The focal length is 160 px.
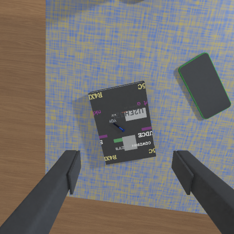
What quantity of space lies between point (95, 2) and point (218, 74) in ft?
1.110

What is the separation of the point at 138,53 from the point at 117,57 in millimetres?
50

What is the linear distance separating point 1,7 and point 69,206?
1.426 m

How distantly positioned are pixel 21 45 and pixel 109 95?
87.9 cm

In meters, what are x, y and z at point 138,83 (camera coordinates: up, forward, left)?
(0.080, 0.391, -0.050)

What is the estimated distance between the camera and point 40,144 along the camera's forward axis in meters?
1.149

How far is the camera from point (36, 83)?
102.8cm

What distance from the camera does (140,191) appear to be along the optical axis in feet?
1.670

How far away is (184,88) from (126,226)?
1.350m

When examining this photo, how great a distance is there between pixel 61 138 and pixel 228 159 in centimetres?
47.7

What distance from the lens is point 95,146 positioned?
0.468m

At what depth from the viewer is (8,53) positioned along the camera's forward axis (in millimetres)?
976

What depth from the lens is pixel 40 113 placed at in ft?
3.549

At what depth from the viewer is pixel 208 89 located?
41.2cm

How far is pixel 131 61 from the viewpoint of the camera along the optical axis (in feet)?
1.320

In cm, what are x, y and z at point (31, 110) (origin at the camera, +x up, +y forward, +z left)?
(4.5, 107.7, 57.5)

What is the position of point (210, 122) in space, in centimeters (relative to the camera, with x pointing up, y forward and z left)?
(-1.3, 44.5, -24.9)

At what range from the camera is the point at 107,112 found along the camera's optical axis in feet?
1.349
